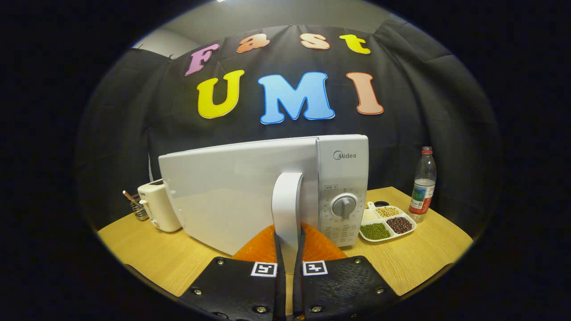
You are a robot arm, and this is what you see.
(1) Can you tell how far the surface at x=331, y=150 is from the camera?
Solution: 18cm from the camera.
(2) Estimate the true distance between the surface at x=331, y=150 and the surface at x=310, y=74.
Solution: The distance is about 65cm.
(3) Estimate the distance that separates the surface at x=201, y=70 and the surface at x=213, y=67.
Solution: About 10cm, straight-line.
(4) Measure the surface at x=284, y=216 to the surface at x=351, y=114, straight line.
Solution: Estimated: 66cm.
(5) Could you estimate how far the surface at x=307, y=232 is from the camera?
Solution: It's about 11cm away.
